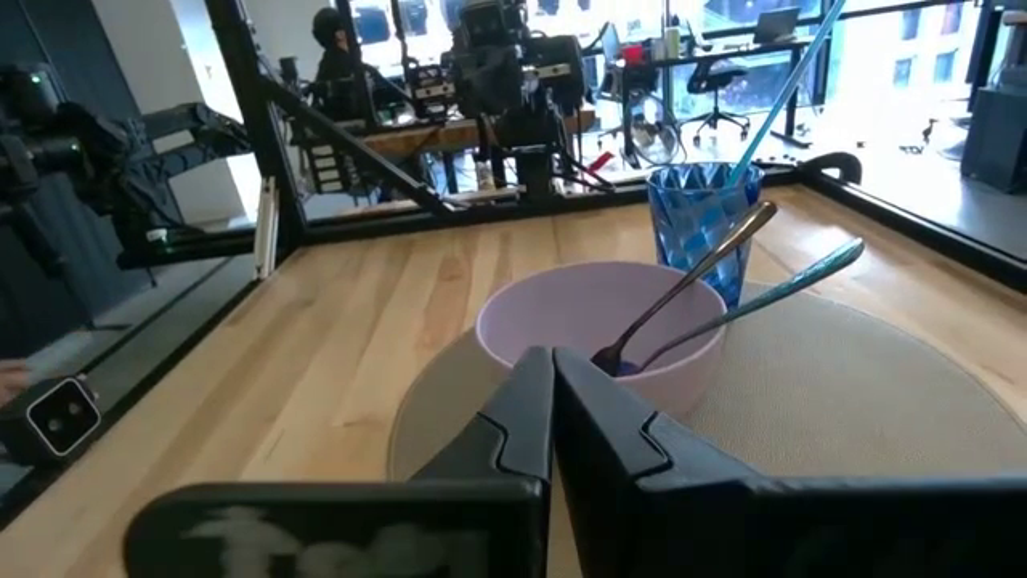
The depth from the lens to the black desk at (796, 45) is 407.3 centimeters.
